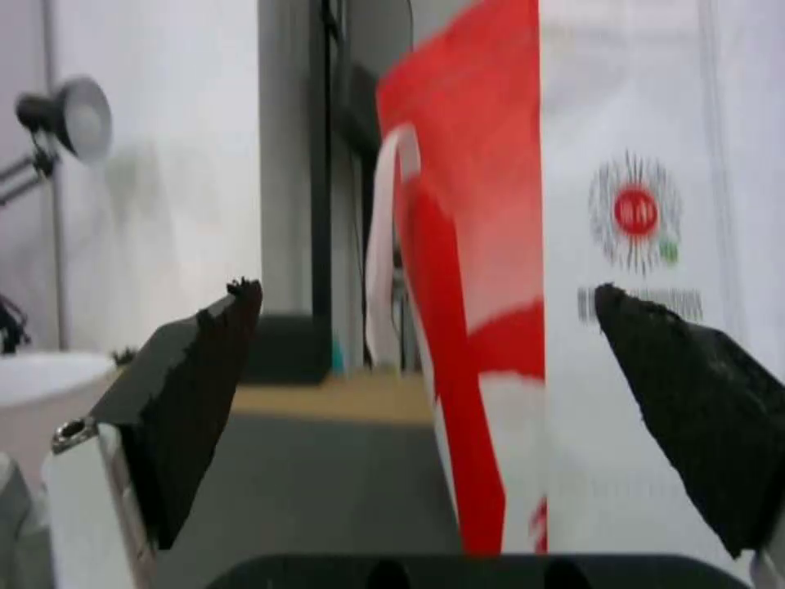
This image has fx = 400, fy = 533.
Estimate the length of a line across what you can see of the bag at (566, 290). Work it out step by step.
True span ≈ 20.5 cm
Opposite edges: (367, 296), (734, 285)
Apparent span = √((734 - 367)² + (296 - 285)²) = 367 px
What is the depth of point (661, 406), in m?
0.10
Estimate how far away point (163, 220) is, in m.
0.93
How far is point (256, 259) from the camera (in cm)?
89.8
